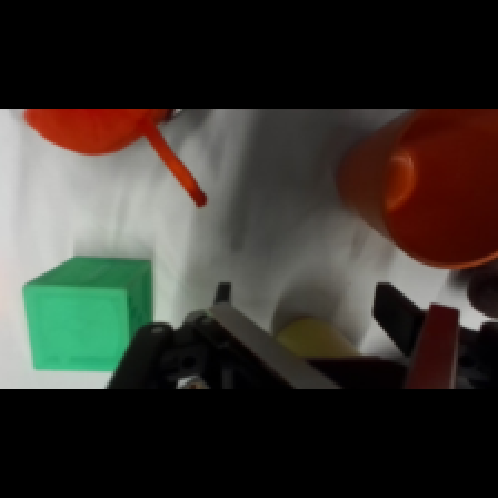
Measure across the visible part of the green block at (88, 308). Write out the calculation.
True span ≈ 7.3 cm
Edge pixels: (88, 259), (88, 370)
Span in the image = 370 - 259 = 111 px
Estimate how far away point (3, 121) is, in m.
0.173
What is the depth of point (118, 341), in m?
0.165
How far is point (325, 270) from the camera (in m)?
0.213
